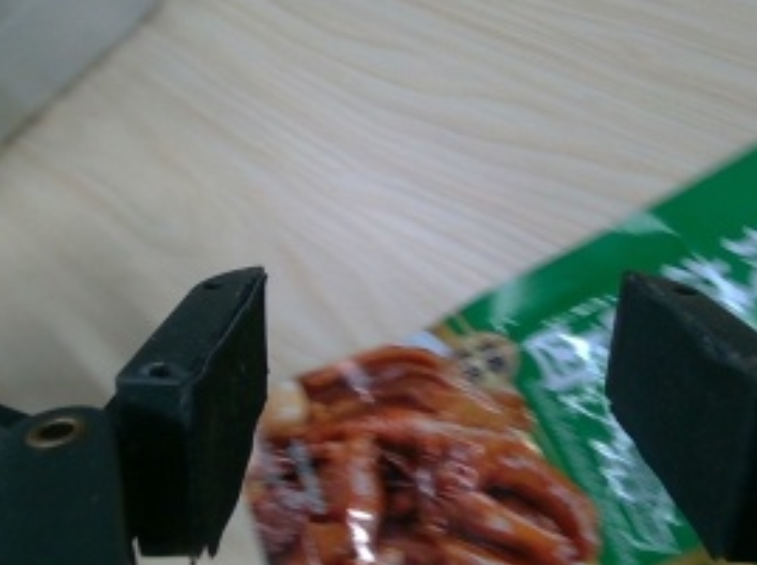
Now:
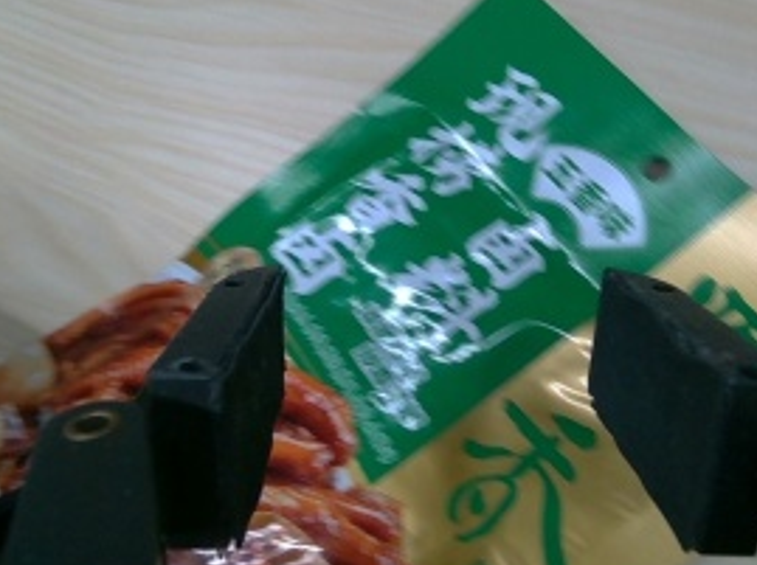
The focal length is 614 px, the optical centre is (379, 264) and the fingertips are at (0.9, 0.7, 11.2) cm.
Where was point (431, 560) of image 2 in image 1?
out of view
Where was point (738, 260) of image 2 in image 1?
out of view
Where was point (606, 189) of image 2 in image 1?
out of view
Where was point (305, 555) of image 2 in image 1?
out of view
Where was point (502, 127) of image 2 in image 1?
out of view
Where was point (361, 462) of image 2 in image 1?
[603, 563]
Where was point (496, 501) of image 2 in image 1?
out of view
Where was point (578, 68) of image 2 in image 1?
out of view
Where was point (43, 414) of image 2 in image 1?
[295, 447]
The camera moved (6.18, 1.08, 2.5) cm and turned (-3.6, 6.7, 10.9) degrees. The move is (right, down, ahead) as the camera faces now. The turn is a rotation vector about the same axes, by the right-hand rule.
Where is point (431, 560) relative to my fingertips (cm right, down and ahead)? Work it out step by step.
Same point in image 1: out of view, so can't triangulate
Depth: about 15.4 cm
Right of the camera = (x - centre x) * depth / focal length = (431 - 379) * 15.4 / 614 = 1.3 cm
Down from the camera = (y - centre y) * depth / focal length = (560 - 264) * 15.4 / 614 = 7.4 cm
From the fingertips = (right, down, depth) - fingertips = (1.3, 7.4, 15.4) - (0.9, 0.7, 11.2) = (0.4, 6.7, 4.2) cm
Between the fingers? no
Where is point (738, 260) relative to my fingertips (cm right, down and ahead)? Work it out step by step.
Same point in image 1: out of view, so can't triangulate
Depth: about 16.6 cm
Right of the camera = (x - centre x) * depth / focal length = (738 - 379) * 16.6 / 614 = 9.7 cm
Down from the camera = (y - centre y) * depth / focal length = (260 - 264) * 16.6 / 614 = -0.1 cm
From the fingertips = (right, down, depth) - fingertips = (9.7, -0.1, 16.6) - (0.9, 0.7, 11.2) = (8.8, -0.8, 5.4) cm
Between the fingers? no
